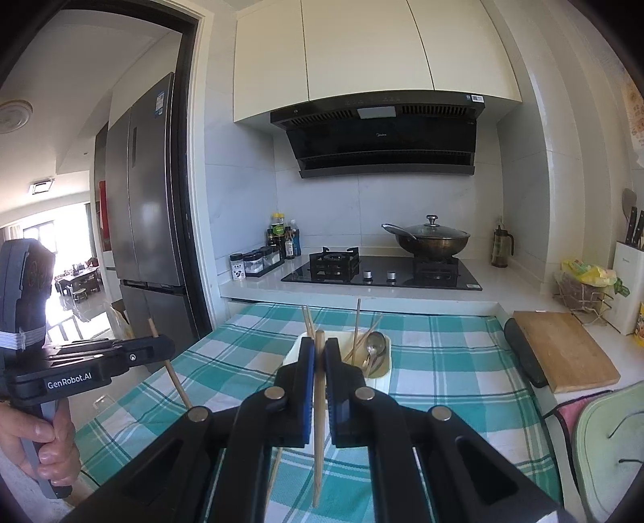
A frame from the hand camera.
The point at (453, 173) or the point at (283, 400): which one is nearer the camera? Answer: The point at (283, 400)
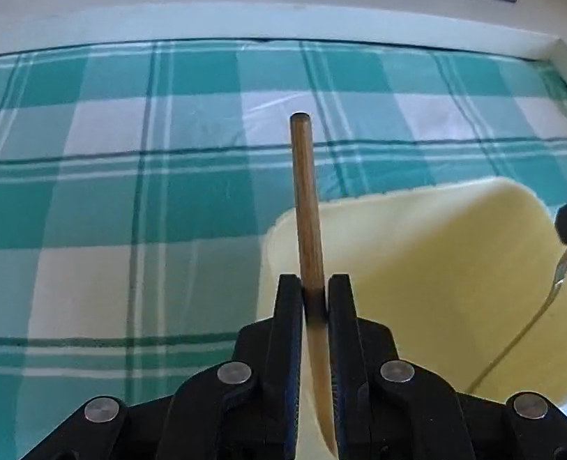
The point at (363, 242) or the point at (110, 236): which one is nearer the camera? Answer: The point at (363, 242)
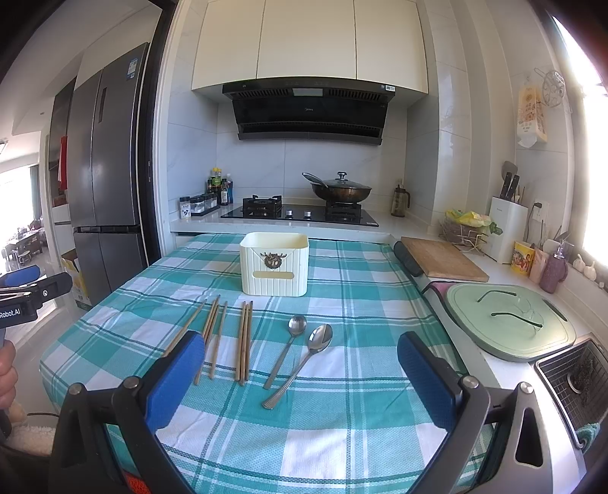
The point at (444, 107) or the point at (235, 301): which one is nearer the camera? Answer: The point at (235, 301)
